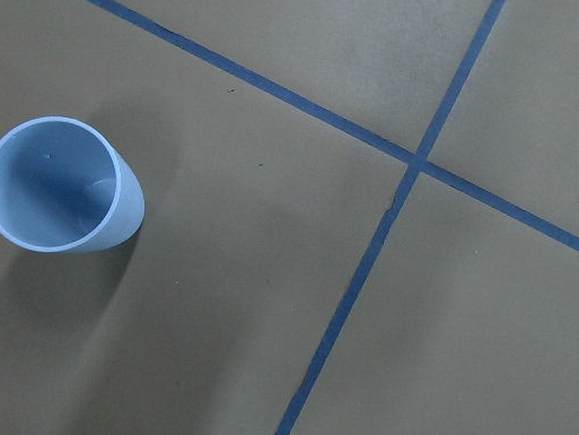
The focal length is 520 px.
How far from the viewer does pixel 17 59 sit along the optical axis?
419 millimetres

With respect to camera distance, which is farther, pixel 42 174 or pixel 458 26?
pixel 458 26

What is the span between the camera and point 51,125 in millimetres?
309

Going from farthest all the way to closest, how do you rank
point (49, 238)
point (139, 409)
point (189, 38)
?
point (189, 38) > point (139, 409) > point (49, 238)

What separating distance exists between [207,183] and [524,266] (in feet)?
0.845

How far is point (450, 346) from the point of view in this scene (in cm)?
39.8

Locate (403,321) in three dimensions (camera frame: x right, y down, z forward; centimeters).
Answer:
(8.8, 8.0, 40.0)

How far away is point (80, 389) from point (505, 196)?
358 millimetres

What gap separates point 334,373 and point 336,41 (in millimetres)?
264

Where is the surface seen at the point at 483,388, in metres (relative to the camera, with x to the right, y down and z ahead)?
(0.148, 0.130, 0.394)

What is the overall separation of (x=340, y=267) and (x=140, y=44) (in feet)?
0.783

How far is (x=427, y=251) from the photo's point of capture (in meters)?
0.407

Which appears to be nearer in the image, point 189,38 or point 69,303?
point 69,303

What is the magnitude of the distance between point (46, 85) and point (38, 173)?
0.338 ft

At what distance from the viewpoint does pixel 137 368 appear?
1.284ft

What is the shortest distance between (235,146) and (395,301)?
0.174 m

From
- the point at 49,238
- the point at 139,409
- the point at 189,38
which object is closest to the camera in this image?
the point at 49,238

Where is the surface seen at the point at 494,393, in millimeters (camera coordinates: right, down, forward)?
(157, 134, 394)

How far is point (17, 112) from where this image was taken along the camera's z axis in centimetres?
41.3

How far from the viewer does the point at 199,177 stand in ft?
1.346

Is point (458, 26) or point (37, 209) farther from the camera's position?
point (458, 26)

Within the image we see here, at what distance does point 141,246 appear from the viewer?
1.321 feet

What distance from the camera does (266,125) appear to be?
1.366 ft
